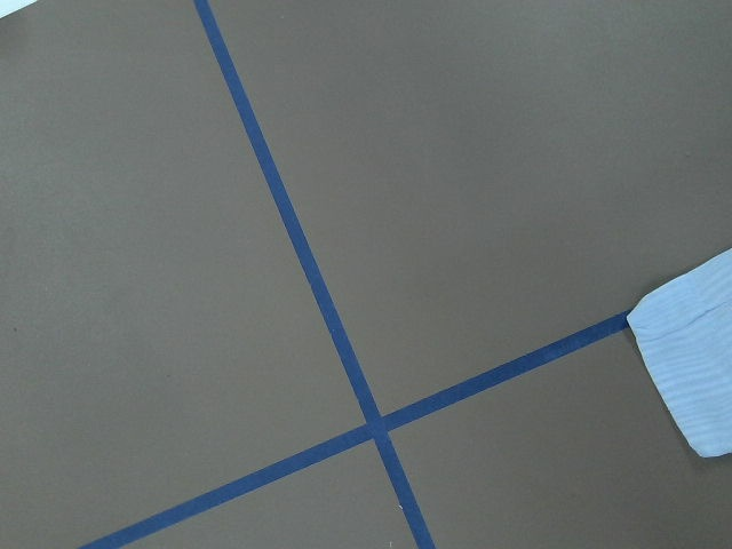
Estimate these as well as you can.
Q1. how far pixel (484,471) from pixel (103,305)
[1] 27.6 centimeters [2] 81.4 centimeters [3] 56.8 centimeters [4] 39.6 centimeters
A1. 1

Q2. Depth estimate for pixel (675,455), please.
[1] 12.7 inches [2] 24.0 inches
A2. 1

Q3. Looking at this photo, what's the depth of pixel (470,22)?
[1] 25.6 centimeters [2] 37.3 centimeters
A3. 2

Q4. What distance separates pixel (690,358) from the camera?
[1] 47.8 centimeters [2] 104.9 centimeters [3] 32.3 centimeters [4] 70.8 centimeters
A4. 3

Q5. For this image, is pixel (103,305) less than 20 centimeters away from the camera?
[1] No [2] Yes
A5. 1

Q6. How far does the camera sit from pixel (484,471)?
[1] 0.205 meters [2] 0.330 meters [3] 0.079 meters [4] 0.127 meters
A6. 2

